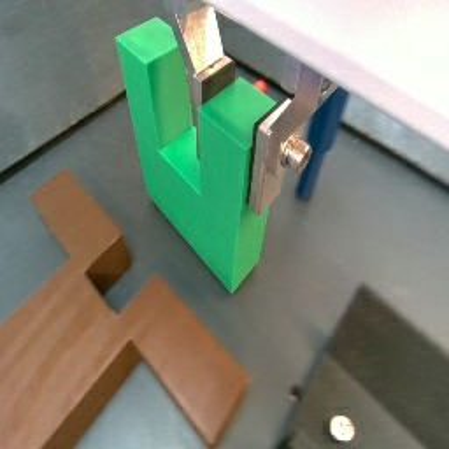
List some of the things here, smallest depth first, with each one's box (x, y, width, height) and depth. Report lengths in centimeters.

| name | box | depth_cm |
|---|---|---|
| brown wooden block | [121, 277, 128, 167] | 14.4 |
| brown wooden block | [0, 274, 139, 175] | 14.7 |
| brown wooden block | [32, 170, 98, 123] | 18.0 |
| red object | [253, 79, 15, 16] | 29.6 |

